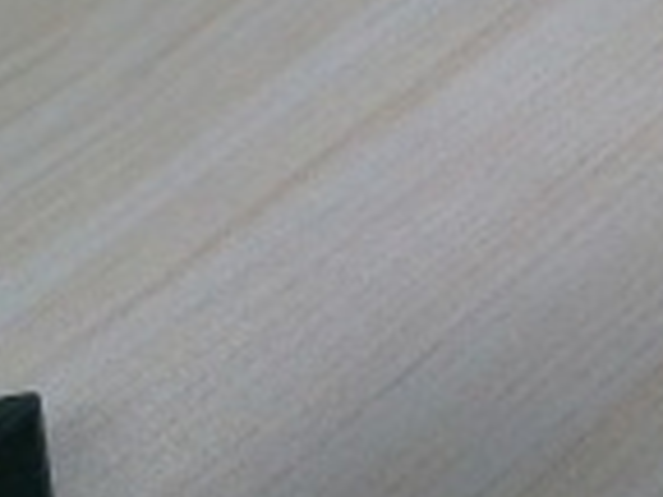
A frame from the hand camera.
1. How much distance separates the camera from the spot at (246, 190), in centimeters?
12.4 centimeters.
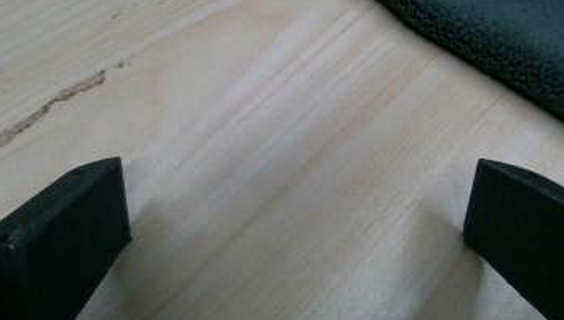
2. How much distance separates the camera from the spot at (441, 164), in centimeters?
11.0 centimeters.
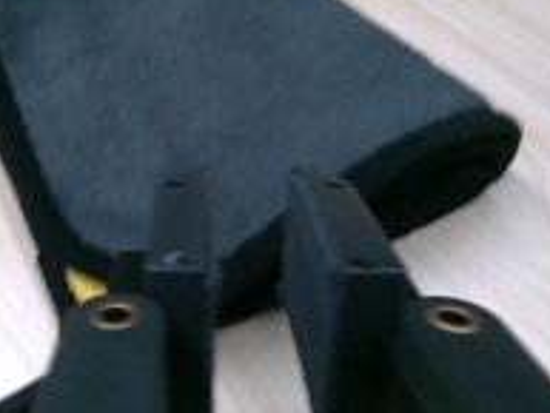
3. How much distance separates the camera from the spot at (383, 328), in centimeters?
7.9 centimeters.
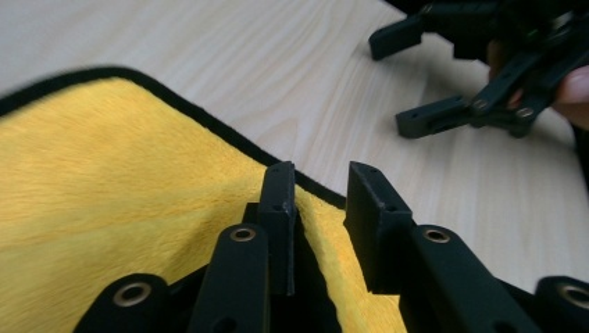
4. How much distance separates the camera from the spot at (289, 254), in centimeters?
8.0 centimeters.
